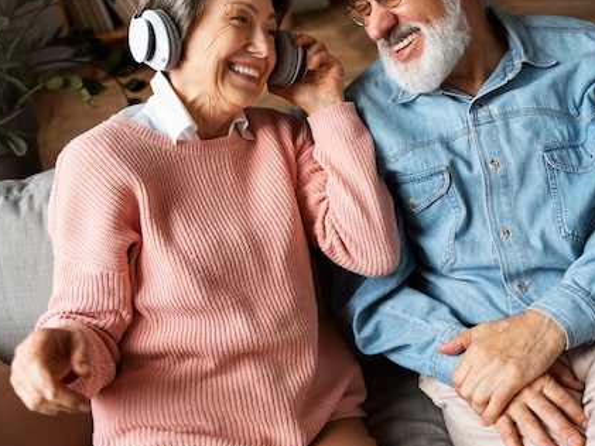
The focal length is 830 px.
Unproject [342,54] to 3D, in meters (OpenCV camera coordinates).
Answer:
(0.23, -0.87, 4.23)

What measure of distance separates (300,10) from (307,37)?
366cm

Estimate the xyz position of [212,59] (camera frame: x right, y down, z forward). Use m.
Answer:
(-0.14, -0.27, 1.39)

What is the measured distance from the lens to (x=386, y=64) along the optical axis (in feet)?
5.13

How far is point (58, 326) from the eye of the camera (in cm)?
125

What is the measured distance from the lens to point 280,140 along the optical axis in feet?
4.95

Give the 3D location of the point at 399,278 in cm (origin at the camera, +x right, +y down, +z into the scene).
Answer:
(19, 10, 154)

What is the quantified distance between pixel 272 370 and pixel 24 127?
1.65 meters

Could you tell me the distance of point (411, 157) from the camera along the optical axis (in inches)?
60.1

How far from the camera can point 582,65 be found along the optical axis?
1509mm

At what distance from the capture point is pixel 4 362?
1.59 meters

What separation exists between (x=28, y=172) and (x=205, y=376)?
160cm

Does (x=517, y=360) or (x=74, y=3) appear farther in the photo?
(x=74, y=3)

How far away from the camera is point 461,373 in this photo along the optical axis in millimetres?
1399

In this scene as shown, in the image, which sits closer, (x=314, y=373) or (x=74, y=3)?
(x=314, y=373)

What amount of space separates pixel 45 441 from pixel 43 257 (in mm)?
330

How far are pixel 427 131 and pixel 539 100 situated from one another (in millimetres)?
214

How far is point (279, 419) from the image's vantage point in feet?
4.55

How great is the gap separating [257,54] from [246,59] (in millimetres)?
24

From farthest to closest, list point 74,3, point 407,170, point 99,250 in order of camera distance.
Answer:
point 74,3, point 407,170, point 99,250

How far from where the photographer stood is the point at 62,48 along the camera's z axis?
471 centimetres

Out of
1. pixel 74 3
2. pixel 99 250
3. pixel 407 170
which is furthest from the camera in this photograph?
pixel 74 3

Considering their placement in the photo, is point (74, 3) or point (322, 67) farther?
point (74, 3)
